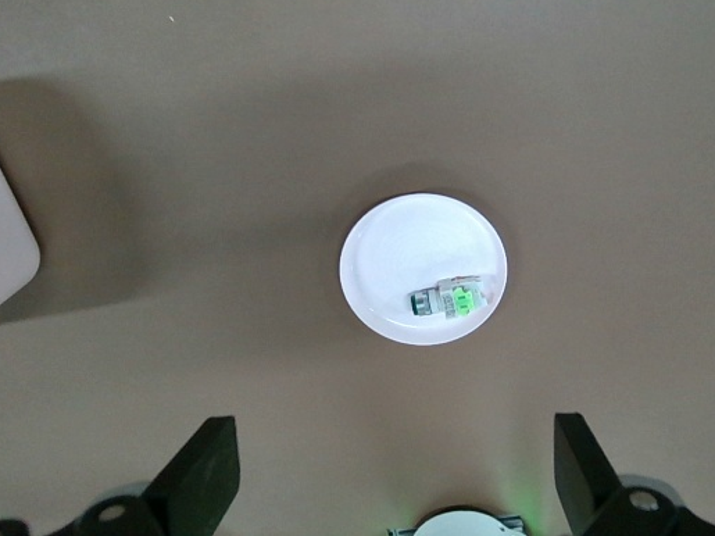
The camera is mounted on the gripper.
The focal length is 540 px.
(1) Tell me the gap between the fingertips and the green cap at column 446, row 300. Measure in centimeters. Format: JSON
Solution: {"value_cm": 43.3}
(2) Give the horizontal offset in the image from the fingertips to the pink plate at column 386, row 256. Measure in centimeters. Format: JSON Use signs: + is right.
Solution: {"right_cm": -3.5}
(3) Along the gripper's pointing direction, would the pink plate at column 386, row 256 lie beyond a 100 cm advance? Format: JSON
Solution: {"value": false}
